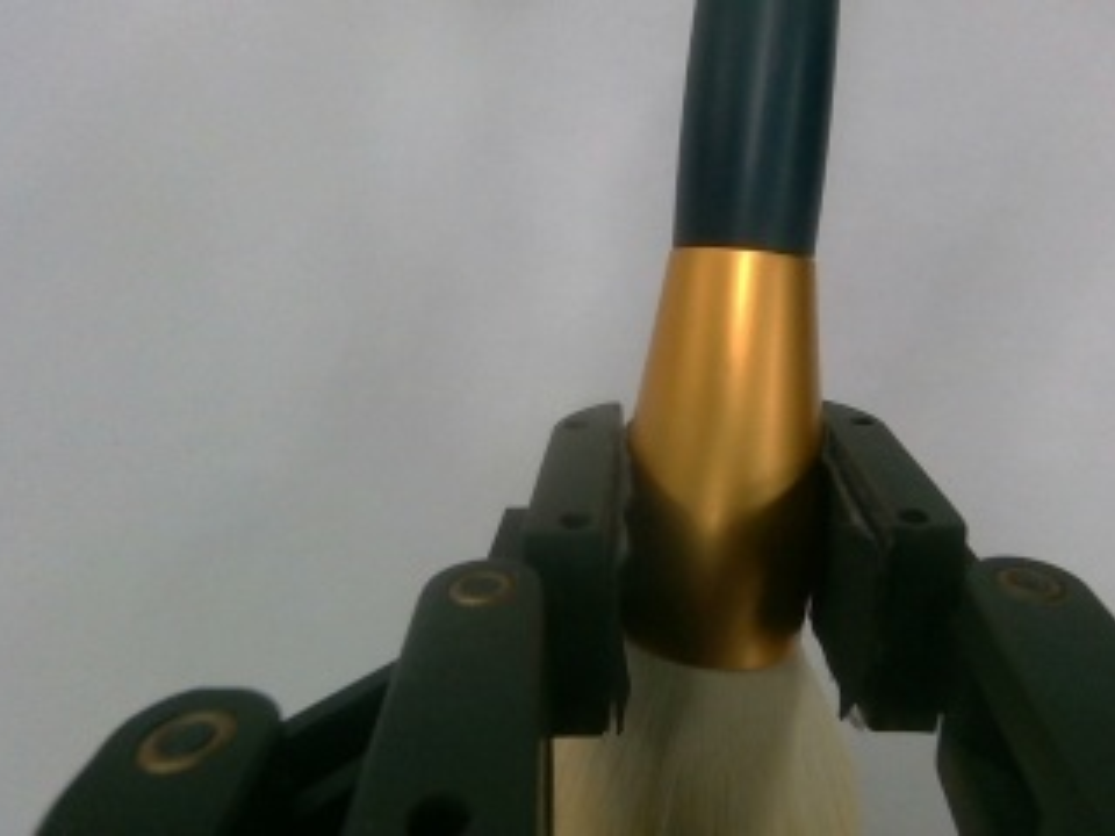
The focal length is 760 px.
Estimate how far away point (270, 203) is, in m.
0.14
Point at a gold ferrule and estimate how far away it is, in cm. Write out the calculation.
Position in the image: (726, 423)
Opposite edges: (718, 667), (729, 252)
Apparent size = √((729 − 718)² + (667 − 252)²) = 415 px
Actual size ≈ 4.1 cm
Depth = focal length × actual size / apparent size = 760 × 4.1 / 415 = 7.5 cm
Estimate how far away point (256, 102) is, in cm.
14.8
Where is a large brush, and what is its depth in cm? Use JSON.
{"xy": [740, 315], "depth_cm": 7.4}
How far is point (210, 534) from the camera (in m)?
0.14
